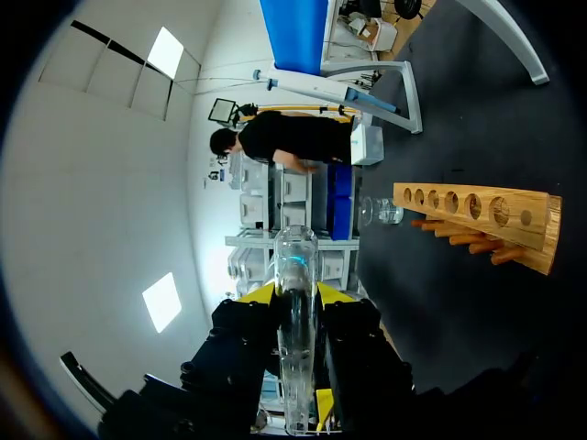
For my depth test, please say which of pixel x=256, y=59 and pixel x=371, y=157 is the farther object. pixel x=256, y=59
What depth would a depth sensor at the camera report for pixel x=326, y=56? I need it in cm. 173
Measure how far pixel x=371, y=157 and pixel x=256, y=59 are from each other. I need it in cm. 276
